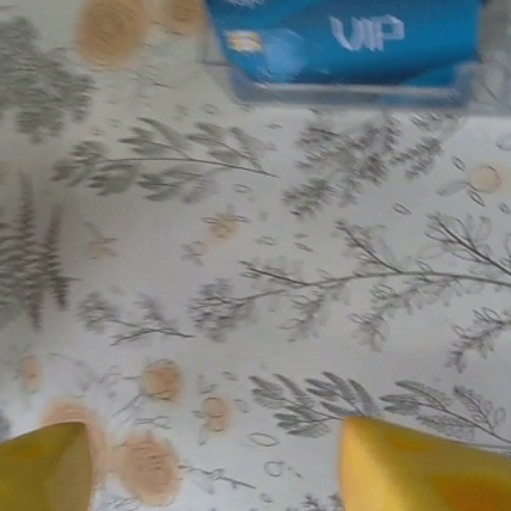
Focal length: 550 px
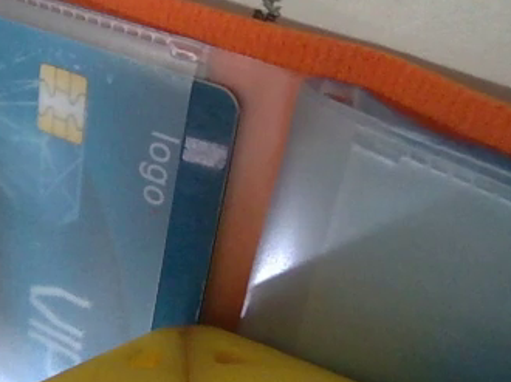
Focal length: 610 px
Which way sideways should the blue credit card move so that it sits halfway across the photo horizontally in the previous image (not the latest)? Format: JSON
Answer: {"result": "left"}
